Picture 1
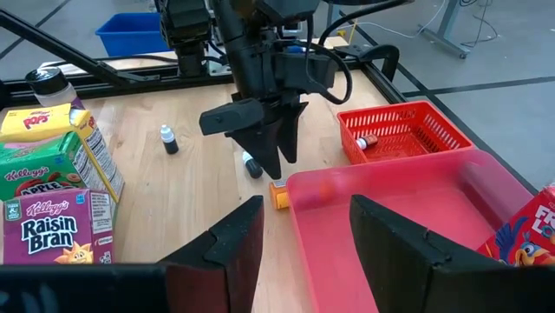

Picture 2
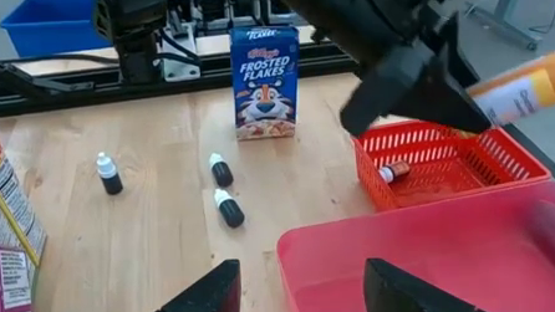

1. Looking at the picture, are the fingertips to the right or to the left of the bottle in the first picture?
right
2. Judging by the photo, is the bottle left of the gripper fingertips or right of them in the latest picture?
right
